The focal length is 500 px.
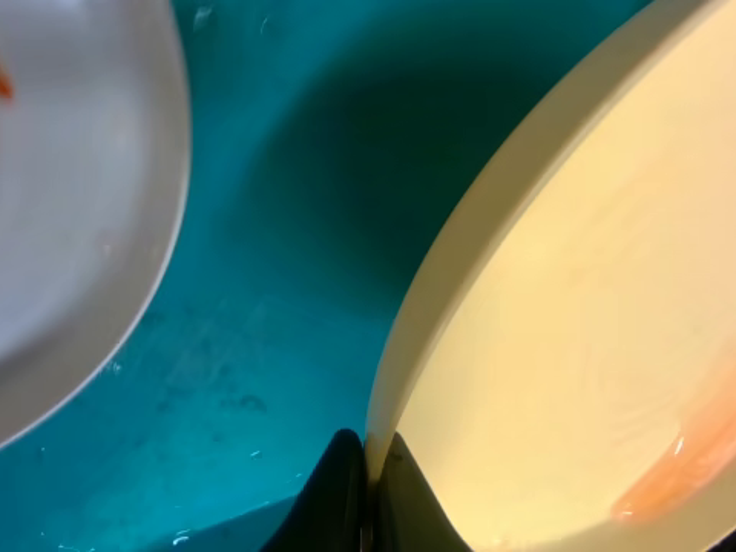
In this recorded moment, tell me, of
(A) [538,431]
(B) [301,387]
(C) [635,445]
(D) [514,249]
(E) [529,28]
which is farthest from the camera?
(B) [301,387]

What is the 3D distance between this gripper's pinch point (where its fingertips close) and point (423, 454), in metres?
0.015

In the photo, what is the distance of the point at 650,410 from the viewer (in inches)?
5.30

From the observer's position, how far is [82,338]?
139 mm

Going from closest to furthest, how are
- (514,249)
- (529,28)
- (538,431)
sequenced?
(514,249) → (538,431) → (529,28)

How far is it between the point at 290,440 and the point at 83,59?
0.491ft

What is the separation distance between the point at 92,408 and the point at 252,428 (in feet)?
0.185

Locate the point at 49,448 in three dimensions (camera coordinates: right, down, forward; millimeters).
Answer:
(-107, 58, 165)

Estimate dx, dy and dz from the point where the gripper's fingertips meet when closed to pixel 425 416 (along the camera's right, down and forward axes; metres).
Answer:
(0.012, -0.007, 0.001)

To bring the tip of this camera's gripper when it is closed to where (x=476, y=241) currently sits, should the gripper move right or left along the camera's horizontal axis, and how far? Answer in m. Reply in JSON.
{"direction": "right", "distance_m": 0.018}

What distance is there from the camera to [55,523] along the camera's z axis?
178 mm

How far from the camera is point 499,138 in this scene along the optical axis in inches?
7.02

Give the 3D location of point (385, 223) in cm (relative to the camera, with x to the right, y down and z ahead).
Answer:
(0.6, -1.9, 17.6)

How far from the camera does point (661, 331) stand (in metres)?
0.118

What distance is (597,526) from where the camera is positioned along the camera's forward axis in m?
0.158

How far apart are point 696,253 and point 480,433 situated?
6.1 centimetres

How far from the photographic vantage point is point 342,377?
19.8cm

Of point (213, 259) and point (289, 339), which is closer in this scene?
point (213, 259)

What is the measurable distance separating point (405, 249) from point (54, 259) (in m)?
0.110

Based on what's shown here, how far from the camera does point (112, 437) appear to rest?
172 millimetres

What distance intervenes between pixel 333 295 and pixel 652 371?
102 millimetres

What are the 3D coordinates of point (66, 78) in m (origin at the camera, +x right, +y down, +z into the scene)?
(-0.072, -0.047, 0.118)

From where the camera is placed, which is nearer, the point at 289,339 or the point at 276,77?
the point at 276,77

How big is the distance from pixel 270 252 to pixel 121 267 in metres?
0.046

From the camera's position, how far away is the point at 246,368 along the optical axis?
0.592ft

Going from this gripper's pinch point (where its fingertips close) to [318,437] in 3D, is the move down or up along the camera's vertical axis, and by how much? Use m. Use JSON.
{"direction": "down", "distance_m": 0.033}
